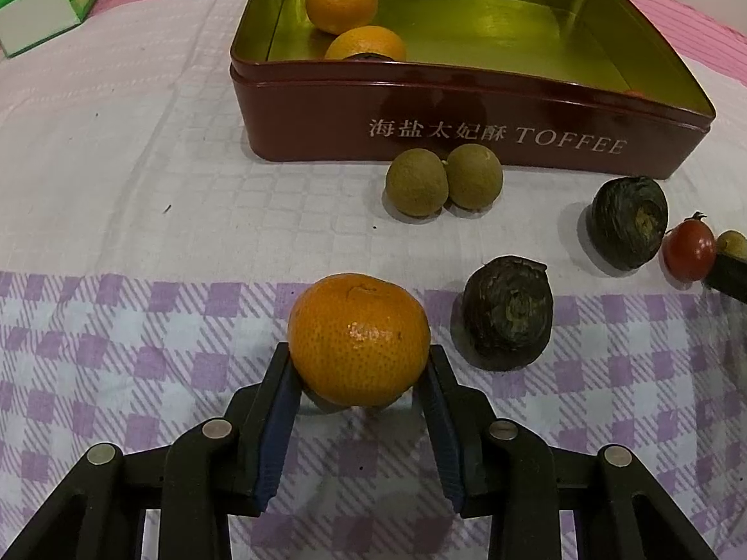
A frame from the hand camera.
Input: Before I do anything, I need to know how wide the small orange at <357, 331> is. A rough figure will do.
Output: around 38 mm
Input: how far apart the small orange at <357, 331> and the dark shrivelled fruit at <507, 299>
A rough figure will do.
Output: around 51 mm
